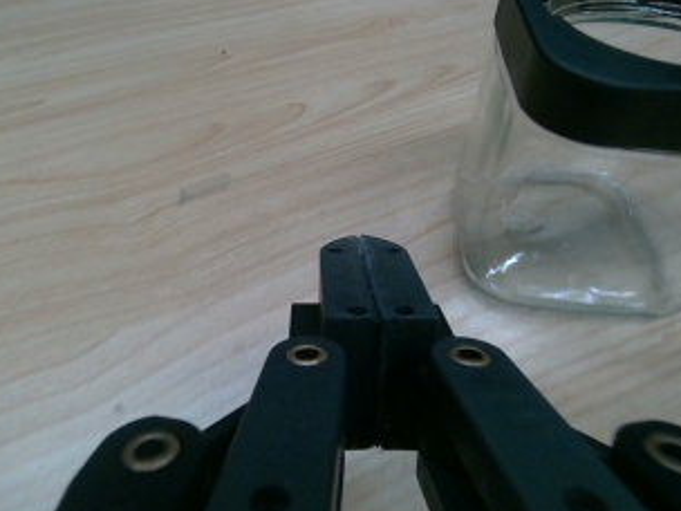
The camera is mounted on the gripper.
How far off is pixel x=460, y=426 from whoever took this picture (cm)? 6.4
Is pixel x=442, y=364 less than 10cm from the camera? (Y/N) Y
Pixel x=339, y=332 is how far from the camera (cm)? 8.5
